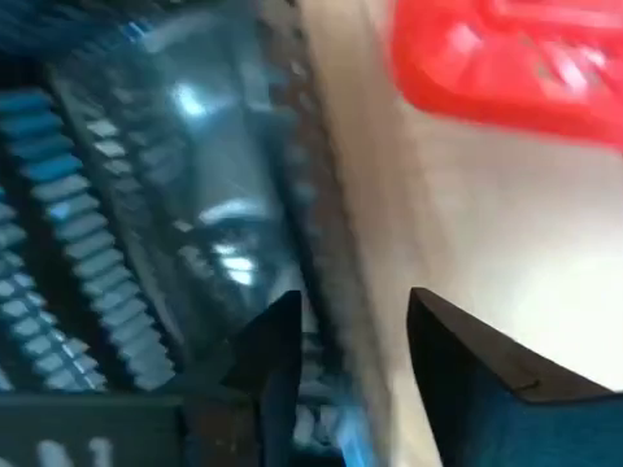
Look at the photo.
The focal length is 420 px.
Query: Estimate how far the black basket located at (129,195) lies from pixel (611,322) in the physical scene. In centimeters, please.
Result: 15.2 centimetres
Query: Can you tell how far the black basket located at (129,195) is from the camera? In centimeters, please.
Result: 14.4 centimetres
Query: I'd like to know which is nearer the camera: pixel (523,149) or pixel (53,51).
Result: pixel (523,149)
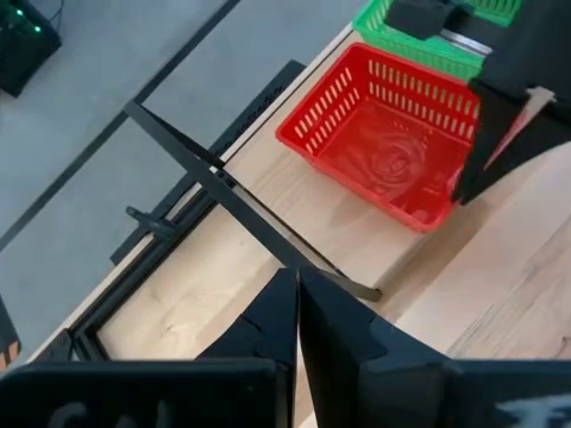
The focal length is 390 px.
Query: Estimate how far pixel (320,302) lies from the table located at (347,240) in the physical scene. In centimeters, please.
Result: 26.3 centimetres
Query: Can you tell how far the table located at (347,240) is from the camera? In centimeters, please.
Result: 34.1 centimetres
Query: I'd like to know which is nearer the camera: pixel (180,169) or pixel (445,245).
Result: pixel (445,245)
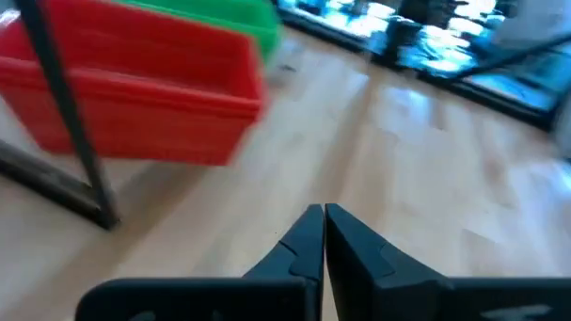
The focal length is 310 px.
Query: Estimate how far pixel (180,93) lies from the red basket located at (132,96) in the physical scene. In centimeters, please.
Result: 2.7 centimetres
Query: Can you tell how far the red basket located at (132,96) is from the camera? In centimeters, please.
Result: 18.3 centimetres
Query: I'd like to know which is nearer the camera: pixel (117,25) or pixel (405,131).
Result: pixel (117,25)
